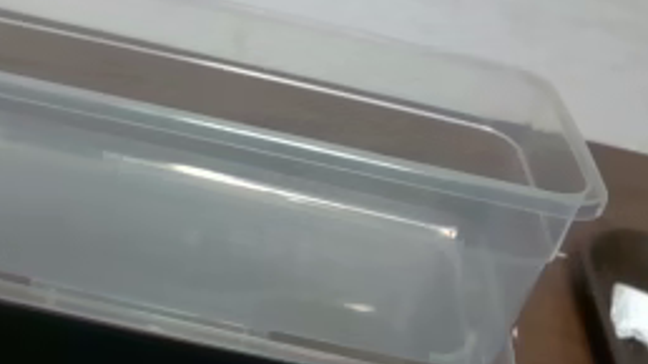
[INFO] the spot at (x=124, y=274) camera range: 0.348 m
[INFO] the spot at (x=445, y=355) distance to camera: 0.362 m
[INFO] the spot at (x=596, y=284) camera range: 0.428 m
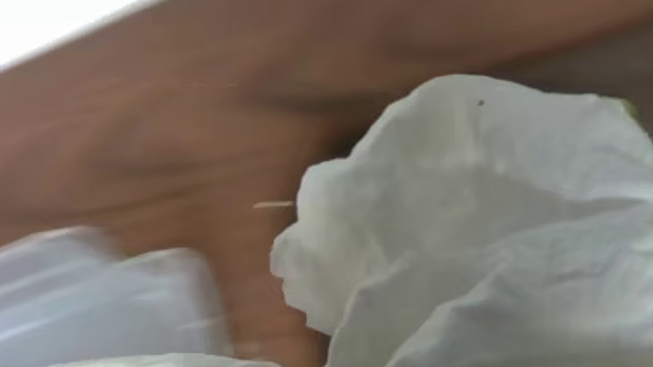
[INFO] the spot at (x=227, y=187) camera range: 0.355 m
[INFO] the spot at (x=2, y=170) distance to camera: 0.405 m
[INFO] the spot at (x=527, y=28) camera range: 0.330 m
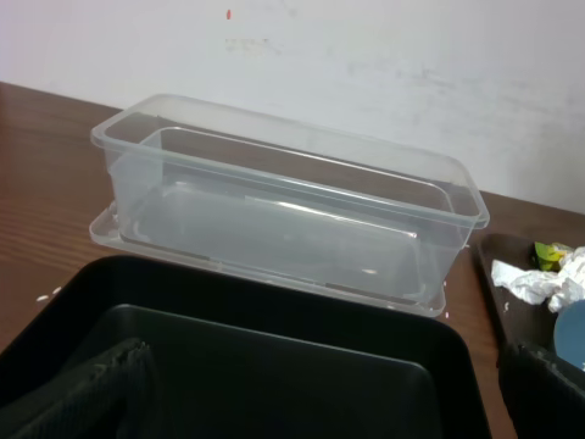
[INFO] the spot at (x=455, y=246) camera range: 0.313 m
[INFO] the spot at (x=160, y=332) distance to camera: 0.289 m
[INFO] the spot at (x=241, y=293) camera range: 0.290 m
